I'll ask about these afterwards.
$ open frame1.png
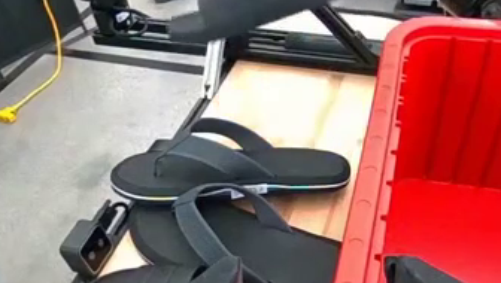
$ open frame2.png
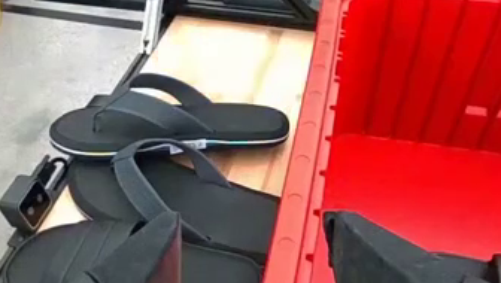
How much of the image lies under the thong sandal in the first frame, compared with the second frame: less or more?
less
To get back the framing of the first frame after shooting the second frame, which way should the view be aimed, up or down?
up
